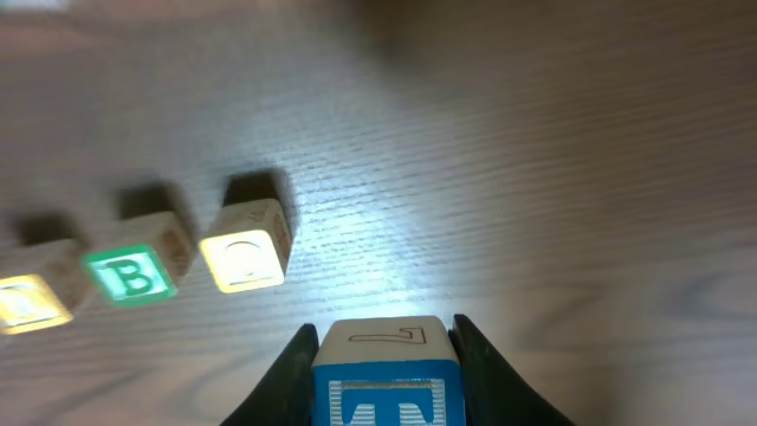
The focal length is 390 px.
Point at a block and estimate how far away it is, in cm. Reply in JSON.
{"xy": [387, 374], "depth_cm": 7.2}
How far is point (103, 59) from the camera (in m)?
0.153
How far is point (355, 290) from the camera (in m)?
0.216
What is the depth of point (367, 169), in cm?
18.3
